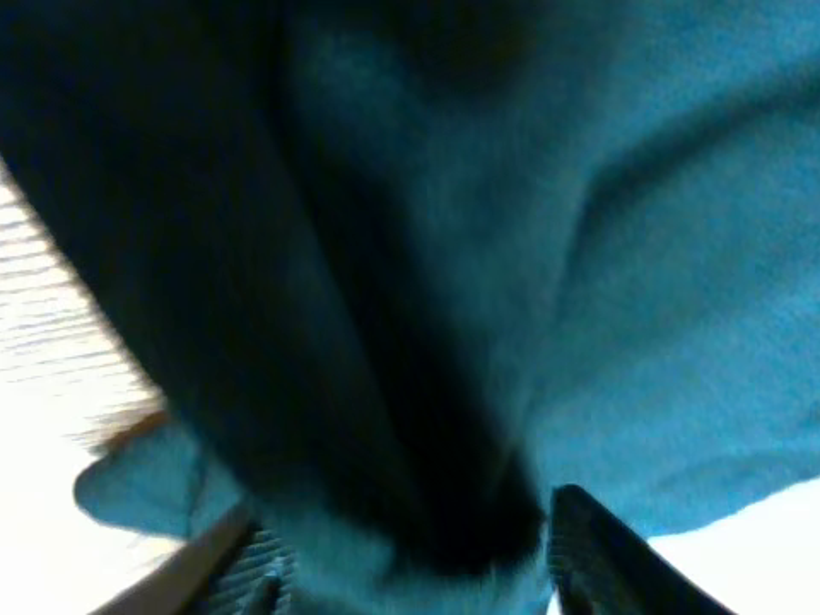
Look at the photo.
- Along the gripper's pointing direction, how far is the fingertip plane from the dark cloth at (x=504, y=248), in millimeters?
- 26 mm
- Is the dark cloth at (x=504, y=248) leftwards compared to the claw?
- no
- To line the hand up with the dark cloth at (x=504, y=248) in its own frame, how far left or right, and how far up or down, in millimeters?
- right by 15 mm, up by 37 mm
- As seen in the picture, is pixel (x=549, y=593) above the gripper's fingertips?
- no
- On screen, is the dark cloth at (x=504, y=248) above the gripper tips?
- yes
